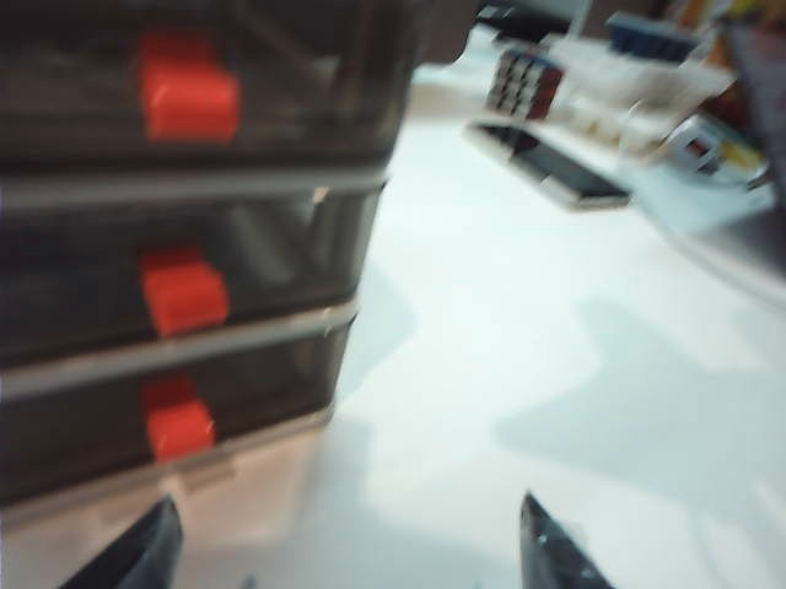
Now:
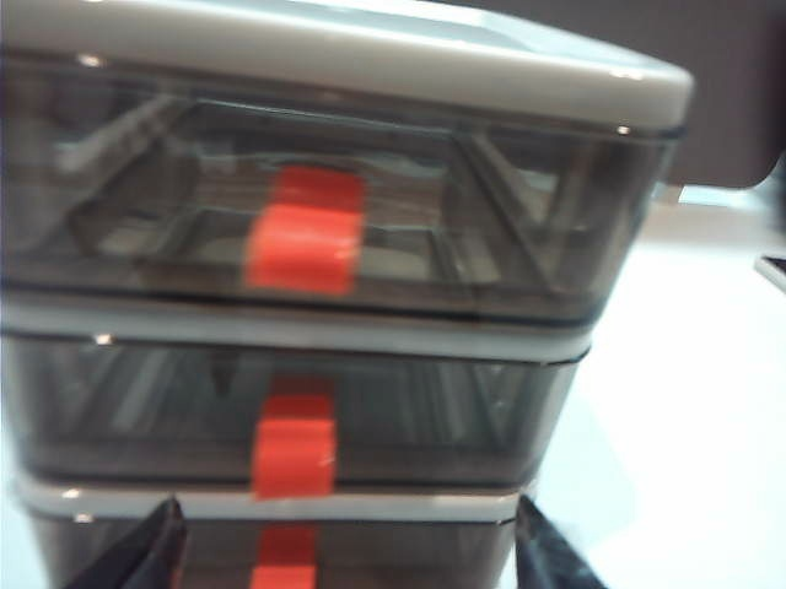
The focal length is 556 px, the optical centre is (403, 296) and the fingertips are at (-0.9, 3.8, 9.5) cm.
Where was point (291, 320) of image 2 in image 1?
[170, 175]
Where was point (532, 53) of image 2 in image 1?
out of view
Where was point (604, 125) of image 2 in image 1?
out of view
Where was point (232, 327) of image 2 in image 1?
[119, 186]
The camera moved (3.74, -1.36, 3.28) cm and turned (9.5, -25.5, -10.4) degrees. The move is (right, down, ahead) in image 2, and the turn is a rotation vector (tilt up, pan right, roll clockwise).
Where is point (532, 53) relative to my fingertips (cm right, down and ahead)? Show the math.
Same point in image 1: out of view, so can't triangulate
Depth ≈ 8.9 cm
Right of the camera = (x - centre x) * depth / focal length = (532 - 403) * 8.9 / 556 = 2.1 cm
Down from the camera = (y - centre y) * depth / focal length = (53 - 296) * 8.9 / 556 = -3.9 cm
From the fingertips = (right, down, depth) - fingertips = (2.1, -3.9, 8.9) - (-0.9, 3.8, 9.5) = (3.0, -7.7, -0.6) cm
Would closing now pinch that exact spot? no
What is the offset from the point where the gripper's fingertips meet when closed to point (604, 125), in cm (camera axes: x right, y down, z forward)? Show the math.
Same point in image 1: out of view, so can't triangulate
Depth ≈ 9.3 cm
Right of the camera = (x - centre x) * depth / focal length = (604 - 403) * 9.3 / 556 = 3.4 cm
Down from the camera = (y - centre y) * depth / focal length = (125 - 296) * 9.3 / 556 = -2.9 cm
From the fingertips = (right, down, depth) - fingertips = (3.4, -2.9, 9.3) - (-0.9, 3.8, 9.5) = (4.3, -6.7, -0.2) cm
Would closing now pinch that exact spot? no
